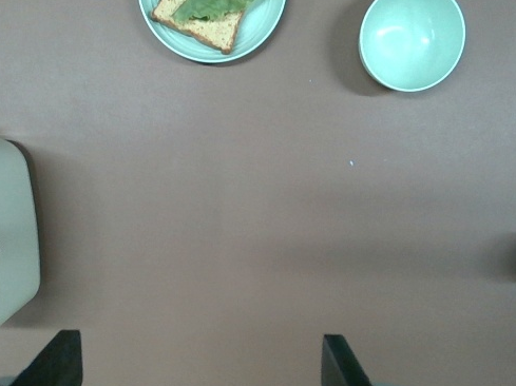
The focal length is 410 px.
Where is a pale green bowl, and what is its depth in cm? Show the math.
Location: (413, 29)
Edges: (360, 36), (464, 36)
Span in the image = 464 - 360 = 104 px
True span ≈ 12.9 cm
Distance = focal length × true span / span in the image = 410 × 12.9 / 104 = 50.9 cm
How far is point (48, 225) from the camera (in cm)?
61.1
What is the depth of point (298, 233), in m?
0.61
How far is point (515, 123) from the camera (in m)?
0.59
